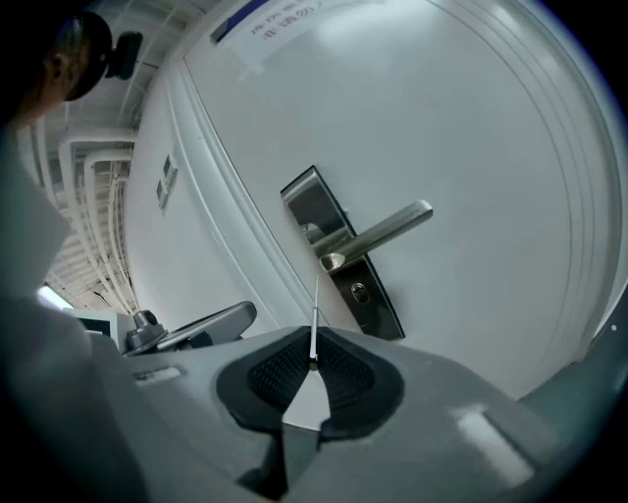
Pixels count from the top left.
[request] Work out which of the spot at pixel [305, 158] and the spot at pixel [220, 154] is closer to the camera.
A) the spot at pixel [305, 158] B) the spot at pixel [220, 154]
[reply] A
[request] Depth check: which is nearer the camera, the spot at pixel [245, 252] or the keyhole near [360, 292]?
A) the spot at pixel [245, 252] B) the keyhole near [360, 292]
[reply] B
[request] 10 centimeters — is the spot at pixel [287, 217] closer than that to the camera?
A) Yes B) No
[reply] B
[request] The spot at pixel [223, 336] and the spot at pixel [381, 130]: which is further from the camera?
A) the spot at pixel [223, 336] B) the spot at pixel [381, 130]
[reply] B
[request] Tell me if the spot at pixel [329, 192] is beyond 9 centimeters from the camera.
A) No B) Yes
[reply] B
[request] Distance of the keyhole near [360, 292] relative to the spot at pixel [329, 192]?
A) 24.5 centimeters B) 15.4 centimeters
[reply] B
